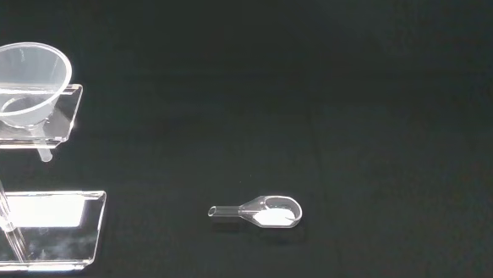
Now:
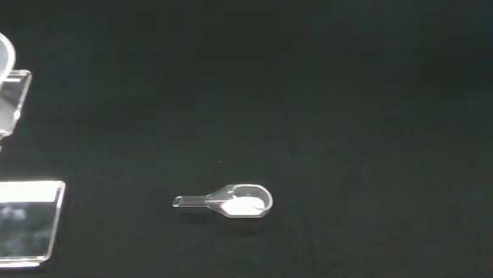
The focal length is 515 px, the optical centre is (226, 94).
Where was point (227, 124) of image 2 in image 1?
[256, 139]
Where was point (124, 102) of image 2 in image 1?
[159, 119]
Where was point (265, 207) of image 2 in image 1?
[296, 217]
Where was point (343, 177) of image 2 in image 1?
[370, 191]
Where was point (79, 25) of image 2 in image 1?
[115, 47]
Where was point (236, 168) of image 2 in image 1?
[266, 181]
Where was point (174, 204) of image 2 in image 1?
[209, 214]
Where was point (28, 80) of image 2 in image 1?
[80, 93]
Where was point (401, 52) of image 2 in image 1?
[423, 73]
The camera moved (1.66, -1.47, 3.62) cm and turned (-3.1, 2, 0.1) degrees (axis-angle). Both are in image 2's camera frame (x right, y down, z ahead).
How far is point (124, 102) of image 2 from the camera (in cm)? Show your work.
Match in image 1: (159, 119)
Lens distortion: small
Without the rotation = (159, 119) rotated by (3.1, -2, -0.1) degrees = (141, 91)
Shift in x = 141 - 124 = 17 px
Pixels from centre = 141 - 226 = -85 px
Depth = (focal length * move right - pixels from centre * move ahead) / shift = (515 * 1.66 - (-85) * 3.62) / 17 = (854.9 - (-307.7)) / 17 = 1162.6 / 17 = 68.4 cm
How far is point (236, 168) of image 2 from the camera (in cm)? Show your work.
Match in image 1: (266, 181)
Lens distortion: small
Without the rotation = (266, 181) rotated by (3.1, -2, -0.1) degrees = (248, 152)
Shift in y = 152 - 168 = -16 px
Pixels from centre = 152 - 94 = 58 px
Depth = (focal length * move down - pixels from centre * move ahead) / shift = (515 * (-1.47) - 58 * 3.62) / (-16) = (-757.05 - 209.96) / (-16) = -967.01 / (-16) = 60.4 cm
